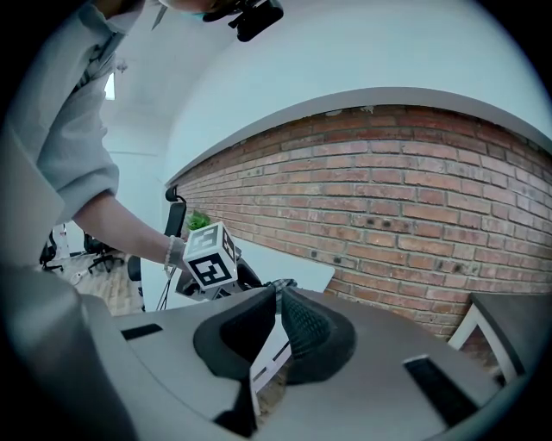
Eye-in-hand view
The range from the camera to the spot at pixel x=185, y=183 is 185.5 cm.
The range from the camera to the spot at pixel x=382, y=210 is 41.6 cm.
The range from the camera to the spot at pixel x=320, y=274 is 51.1 cm.
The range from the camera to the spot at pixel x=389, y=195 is 39.6 cm.
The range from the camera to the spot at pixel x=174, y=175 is 178.1 cm.
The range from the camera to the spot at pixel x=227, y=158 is 103.3 cm.
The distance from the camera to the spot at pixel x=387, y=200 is 40.2 cm.
